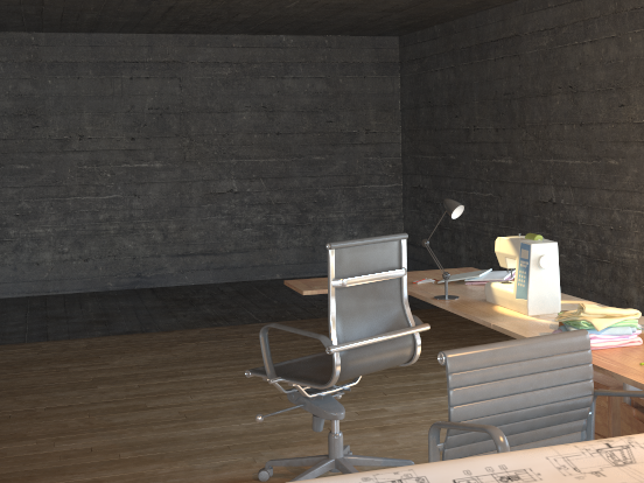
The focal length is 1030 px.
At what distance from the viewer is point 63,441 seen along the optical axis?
5.15 meters

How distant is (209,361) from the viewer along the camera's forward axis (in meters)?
6.81

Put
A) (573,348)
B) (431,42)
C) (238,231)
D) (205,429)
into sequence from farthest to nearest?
(238,231), (431,42), (205,429), (573,348)

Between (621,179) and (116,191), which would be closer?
(621,179)

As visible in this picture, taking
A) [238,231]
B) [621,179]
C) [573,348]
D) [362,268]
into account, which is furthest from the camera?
[238,231]

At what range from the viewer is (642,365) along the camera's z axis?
294 centimetres

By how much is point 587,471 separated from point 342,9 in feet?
23.5

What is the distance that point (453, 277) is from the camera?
4.78 m

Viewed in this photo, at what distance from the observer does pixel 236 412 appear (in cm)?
553

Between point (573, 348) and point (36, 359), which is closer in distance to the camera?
point (573, 348)

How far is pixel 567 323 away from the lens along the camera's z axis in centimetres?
329

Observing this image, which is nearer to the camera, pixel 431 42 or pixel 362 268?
pixel 362 268

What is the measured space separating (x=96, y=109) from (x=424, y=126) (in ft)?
10.9

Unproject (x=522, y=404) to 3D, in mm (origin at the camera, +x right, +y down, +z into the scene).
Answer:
(527, 426, 2748)

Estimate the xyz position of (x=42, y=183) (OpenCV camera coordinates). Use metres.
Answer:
(-2.75, -0.59, 10.47)

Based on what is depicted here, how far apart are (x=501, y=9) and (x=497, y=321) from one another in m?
5.51

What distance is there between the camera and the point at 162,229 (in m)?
10.8

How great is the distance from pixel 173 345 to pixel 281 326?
3.42 m

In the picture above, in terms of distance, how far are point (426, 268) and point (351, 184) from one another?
127 cm

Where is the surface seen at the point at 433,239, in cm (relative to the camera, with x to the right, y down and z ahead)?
(114, -2, 1057)

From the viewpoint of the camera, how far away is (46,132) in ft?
34.2

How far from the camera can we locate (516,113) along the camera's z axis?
8492mm

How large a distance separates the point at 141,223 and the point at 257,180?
126cm
